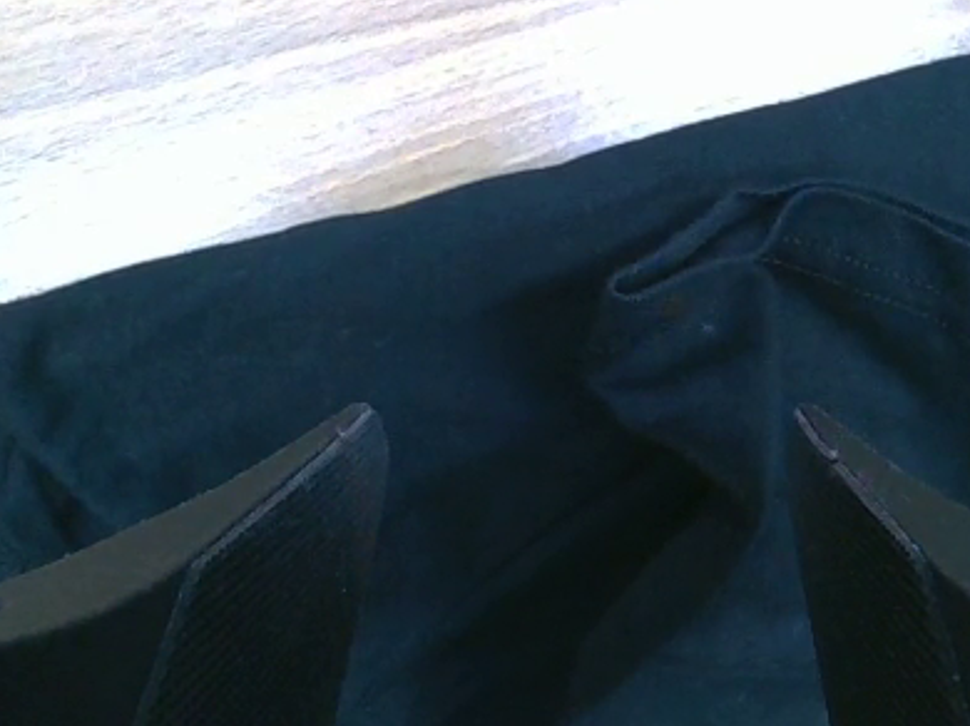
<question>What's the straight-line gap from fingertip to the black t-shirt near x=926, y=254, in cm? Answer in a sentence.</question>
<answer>That's about 7.9 centimeters.</answer>
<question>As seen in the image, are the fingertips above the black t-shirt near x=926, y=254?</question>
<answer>No.</answer>
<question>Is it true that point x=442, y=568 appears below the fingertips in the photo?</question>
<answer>Yes.</answer>
